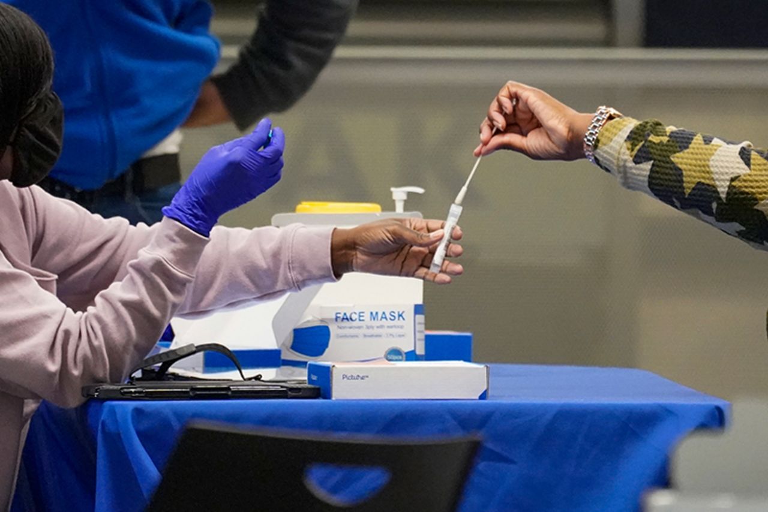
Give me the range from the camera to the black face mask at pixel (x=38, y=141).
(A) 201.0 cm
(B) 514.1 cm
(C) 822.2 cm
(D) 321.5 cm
A
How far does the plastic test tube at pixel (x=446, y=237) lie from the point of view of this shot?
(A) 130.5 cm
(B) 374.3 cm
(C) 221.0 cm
C
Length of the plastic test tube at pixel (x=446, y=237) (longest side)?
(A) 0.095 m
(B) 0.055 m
A
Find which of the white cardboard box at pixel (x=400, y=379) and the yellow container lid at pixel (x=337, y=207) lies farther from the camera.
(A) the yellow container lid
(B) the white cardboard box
A
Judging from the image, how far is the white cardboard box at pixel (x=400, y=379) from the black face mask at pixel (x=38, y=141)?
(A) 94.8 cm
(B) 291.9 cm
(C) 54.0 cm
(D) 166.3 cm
C
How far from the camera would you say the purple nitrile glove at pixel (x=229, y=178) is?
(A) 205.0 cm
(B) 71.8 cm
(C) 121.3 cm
A
